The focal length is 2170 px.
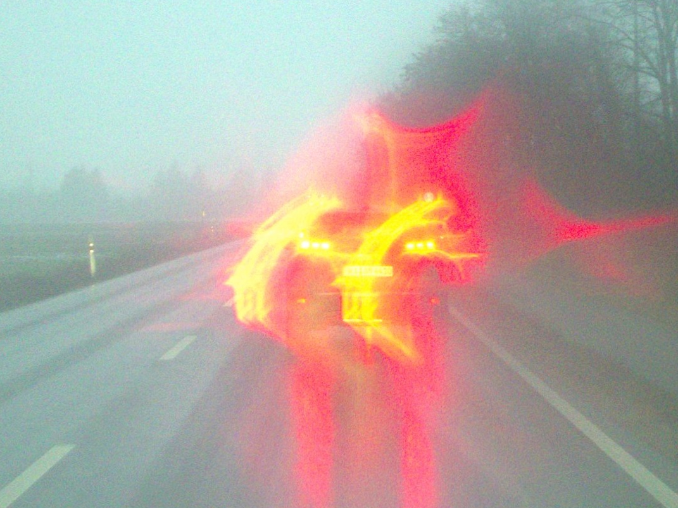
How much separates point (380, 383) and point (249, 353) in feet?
4.73

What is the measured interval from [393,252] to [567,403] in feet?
17.0

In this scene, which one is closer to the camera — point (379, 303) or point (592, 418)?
point (592, 418)

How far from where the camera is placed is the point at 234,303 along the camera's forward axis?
22.1m

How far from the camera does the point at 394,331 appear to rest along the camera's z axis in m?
22.4

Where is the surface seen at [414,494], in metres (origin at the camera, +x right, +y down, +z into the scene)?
(0.78, 2.44, 22.13)

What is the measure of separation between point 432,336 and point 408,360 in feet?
1.21

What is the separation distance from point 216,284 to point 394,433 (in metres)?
2.36

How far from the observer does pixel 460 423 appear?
72.7ft

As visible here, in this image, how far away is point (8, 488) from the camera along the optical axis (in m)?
10.9

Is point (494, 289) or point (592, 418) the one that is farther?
point (494, 289)

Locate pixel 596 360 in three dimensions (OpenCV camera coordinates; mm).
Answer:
(2680, 1110, 22580)

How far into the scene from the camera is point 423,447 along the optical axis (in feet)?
72.5

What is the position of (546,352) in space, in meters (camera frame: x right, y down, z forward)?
(2.13, 1.00, 22.26)

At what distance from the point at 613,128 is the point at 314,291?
3577 cm

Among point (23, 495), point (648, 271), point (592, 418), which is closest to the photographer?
point (23, 495)

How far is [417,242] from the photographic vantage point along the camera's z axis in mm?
22144

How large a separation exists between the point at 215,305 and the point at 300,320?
34.9 inches

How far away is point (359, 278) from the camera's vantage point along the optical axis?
22.1m

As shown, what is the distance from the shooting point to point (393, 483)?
2202 cm

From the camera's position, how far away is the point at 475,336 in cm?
2216

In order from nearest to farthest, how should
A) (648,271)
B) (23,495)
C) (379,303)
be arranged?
(23,495) < (379,303) < (648,271)

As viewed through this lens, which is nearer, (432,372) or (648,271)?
(432,372)
